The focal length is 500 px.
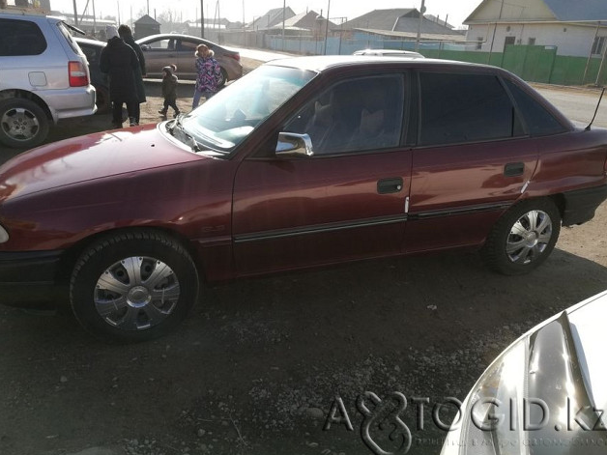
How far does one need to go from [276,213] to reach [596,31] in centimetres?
3989

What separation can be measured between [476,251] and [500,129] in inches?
38.4

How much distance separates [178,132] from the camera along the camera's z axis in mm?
3508

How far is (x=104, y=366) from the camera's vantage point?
2774 mm

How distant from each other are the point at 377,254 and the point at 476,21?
4724 cm

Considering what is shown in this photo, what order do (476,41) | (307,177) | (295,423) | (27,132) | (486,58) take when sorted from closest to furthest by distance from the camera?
(295,423)
(307,177)
(27,132)
(486,58)
(476,41)

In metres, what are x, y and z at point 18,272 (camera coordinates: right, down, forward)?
(-1.52, 0.24, 2.63)

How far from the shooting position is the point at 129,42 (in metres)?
8.49

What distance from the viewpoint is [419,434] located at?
96.3 inches

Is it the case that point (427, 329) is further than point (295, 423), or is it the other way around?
point (427, 329)

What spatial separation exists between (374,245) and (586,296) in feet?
5.91

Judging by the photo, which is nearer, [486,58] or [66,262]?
[66,262]

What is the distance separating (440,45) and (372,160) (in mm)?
42257

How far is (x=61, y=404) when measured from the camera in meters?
2.49

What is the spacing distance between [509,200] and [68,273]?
302 centimetres

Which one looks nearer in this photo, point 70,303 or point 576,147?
point 70,303

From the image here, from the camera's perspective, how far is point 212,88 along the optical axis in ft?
31.1

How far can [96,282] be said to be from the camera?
2.74 m

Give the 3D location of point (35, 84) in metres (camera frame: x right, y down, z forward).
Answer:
(-3.76, -2.00, 6.92)

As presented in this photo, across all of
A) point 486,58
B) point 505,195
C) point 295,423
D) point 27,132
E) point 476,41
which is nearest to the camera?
point 295,423

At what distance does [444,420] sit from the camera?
2557 millimetres

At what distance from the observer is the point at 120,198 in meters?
2.68

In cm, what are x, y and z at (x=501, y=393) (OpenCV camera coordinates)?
(67, 56, 169)
